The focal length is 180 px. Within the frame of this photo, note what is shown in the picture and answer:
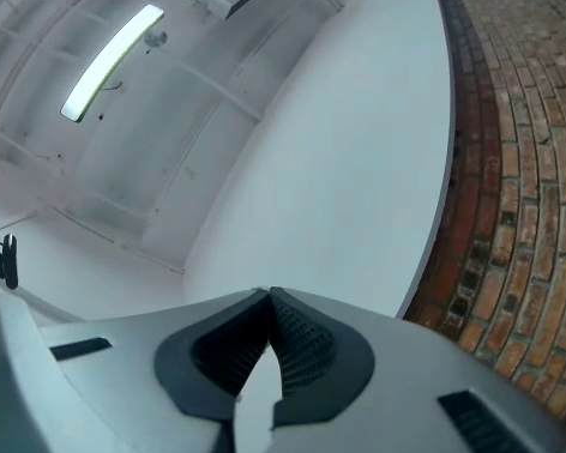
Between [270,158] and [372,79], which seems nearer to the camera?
[372,79]

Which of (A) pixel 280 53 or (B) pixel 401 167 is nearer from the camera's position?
(B) pixel 401 167

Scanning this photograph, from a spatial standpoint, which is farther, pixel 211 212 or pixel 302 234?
pixel 211 212

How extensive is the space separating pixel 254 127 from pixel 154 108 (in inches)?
40.53

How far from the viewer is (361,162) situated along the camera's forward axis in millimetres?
534

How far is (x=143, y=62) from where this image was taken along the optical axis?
1033 millimetres

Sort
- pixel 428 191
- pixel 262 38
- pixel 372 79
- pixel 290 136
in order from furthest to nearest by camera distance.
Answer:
pixel 262 38 → pixel 290 136 → pixel 372 79 → pixel 428 191

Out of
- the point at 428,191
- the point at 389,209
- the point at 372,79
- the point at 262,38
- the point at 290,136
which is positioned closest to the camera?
the point at 428,191

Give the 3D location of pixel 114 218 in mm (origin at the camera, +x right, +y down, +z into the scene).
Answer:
(-1628, -30, 1366)

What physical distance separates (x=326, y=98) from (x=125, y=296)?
173.3 cm

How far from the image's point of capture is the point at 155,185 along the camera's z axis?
4.914 feet

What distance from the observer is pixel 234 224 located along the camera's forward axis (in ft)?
3.648

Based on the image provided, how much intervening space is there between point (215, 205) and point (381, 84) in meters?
1.560

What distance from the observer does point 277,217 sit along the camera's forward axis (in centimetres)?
78.0

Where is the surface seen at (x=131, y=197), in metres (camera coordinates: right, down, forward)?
(-1.458, -0.247, 1.410)

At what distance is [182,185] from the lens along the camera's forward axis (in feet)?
5.014

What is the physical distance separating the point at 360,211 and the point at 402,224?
12.5 centimetres

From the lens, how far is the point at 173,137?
1.437m

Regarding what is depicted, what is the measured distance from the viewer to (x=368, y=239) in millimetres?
436

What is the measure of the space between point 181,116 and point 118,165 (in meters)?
0.777

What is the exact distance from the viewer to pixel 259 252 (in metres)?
0.784

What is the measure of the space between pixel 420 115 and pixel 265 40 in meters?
2.167

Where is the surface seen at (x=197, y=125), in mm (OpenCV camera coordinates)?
(-835, -972, 1485)
